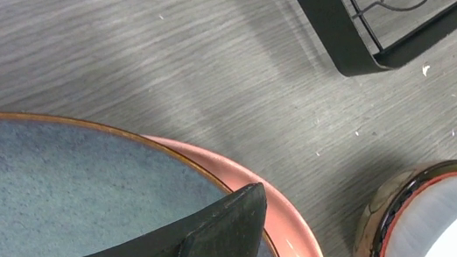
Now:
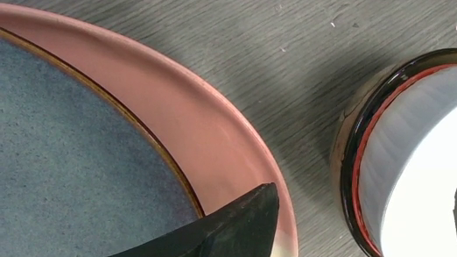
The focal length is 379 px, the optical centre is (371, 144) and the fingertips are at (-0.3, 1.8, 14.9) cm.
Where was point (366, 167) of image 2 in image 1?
[392, 255]
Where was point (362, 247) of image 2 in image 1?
out of view
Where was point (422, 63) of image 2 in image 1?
[432, 172]
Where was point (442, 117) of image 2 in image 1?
[453, 220]
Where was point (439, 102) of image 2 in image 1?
[450, 208]
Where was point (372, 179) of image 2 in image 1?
out of view
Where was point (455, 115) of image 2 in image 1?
out of view
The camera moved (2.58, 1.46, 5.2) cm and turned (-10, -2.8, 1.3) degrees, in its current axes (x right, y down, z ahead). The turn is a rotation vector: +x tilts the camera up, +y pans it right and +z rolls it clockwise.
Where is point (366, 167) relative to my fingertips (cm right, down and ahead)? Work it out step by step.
In image 1: (392, 255)
Lens distortion: small
With the camera's turn undone = (392, 255) rotated by (10, 2.8, -1.3) degrees = (411, 186)
Disparity in x = 411 - 366 = 45 px
Pixels from centre = 411 - 371 = 40 px
Depth = (focal length * move right - pixels from centre * move ahead) / disparity = (379 * 2.58 - 40 * 5.2) / 45 = (977.82 - 208) / 45 = 769.82 / 45 = 17.1 cm
Right of the camera = (x - centre x) * depth / focal length = (366 - 371) * 17.1 / 379 = -0.2 cm
Down from the camera = (y - centre y) * depth / focal length = (167 - 144) * 17.1 / 379 = 1.0 cm
From the fingertips = (right, down, depth) - fingertips = (-0.2, 1.0, 17.1) - (-0.3, 1.8, 14.9) = (0.1, -0.8, 2.2) cm
Would closing now pinch that exact spot? no
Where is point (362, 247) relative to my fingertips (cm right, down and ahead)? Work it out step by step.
In image 1: out of view, so can't triangulate
Estimated depth ~ 19.4 cm
Right of the camera = (x - centre x) * depth / focal length = (362 - 371) * 19.4 / 379 = -0.5 cm
Down from the camera = (y - centre y) * depth / focal length = (247 - 144) * 19.4 / 379 = 5.3 cm
From the fingertips = (right, down, depth) - fingertips = (-0.5, 5.3, 19.4) - (-0.3, 1.8, 14.9) = (-0.2, 3.5, 4.5) cm
Would closing now pinch that exact spot? no
